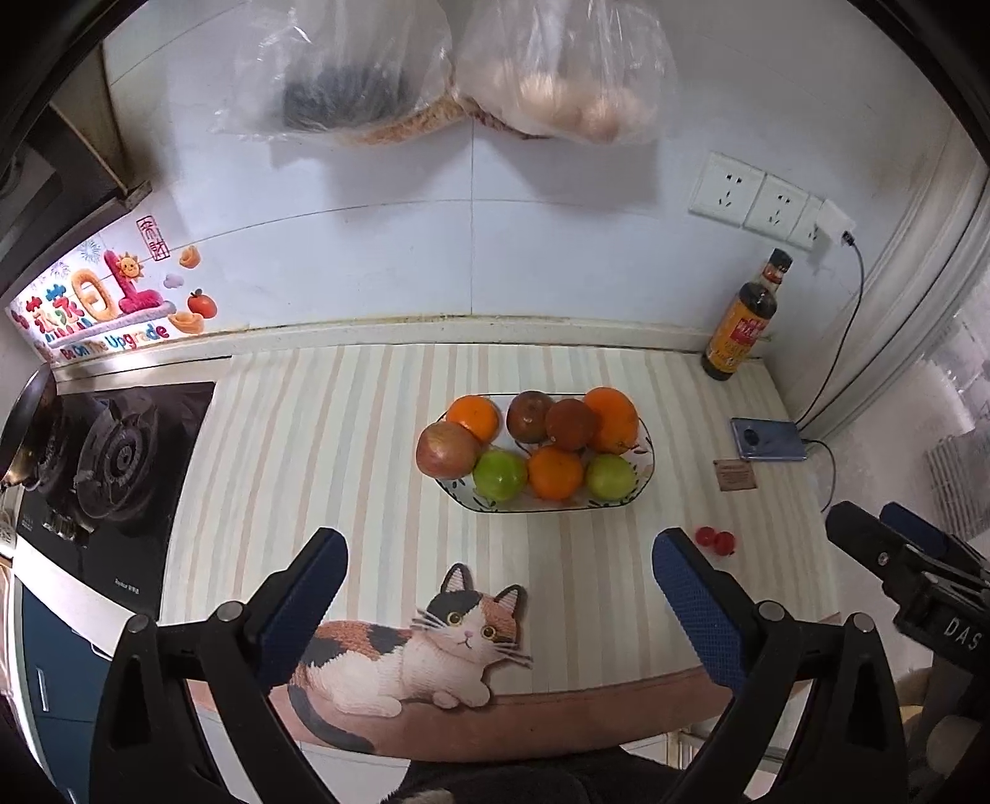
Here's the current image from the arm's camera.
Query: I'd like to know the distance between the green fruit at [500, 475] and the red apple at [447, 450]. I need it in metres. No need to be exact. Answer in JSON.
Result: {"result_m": 0.06}
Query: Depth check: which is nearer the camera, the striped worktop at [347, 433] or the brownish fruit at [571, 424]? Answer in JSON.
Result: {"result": "brownish fruit"}
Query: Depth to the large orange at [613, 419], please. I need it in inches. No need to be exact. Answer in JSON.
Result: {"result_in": 16}
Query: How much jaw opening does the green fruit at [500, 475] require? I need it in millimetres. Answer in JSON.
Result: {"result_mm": 58}
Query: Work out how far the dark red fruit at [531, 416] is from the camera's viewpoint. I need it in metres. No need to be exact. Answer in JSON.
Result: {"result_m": 0.43}
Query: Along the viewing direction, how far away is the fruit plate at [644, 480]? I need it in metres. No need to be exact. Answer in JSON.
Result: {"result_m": 0.43}
